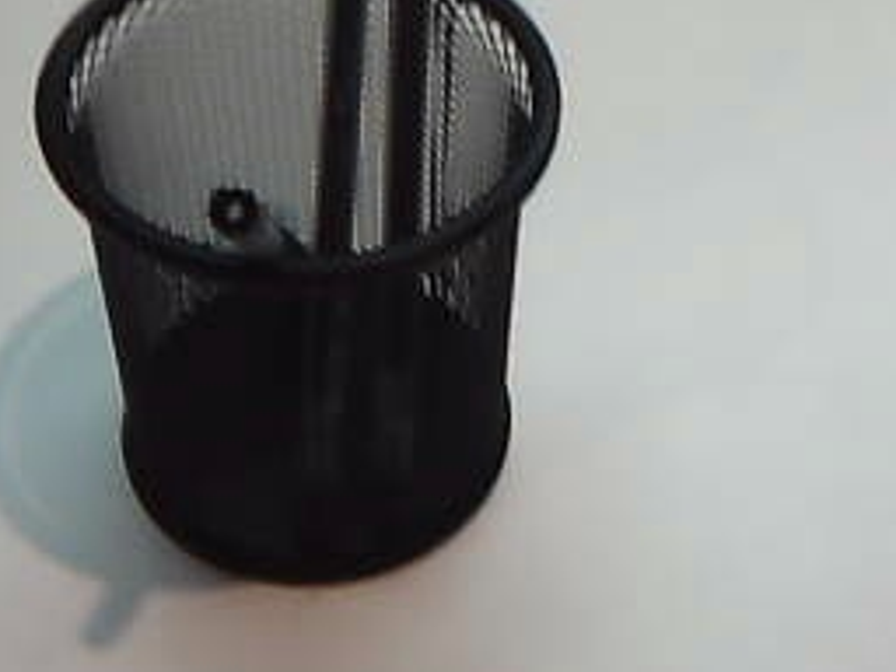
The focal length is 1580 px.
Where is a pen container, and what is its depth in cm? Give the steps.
Pixel: (309, 390)
Edge pixels: (87, 223), (513, 289)
Span in the image = sqrt((513 - 87)^2 + (289 - 223)^2) = 431 px
Real span: about 7.7 cm
Distance from the camera = focal length * real span / span in the image = 1580 * 7.7 / 431 = 28.2 cm
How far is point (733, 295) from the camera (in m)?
0.382
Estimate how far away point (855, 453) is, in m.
0.353
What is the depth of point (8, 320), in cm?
36.1
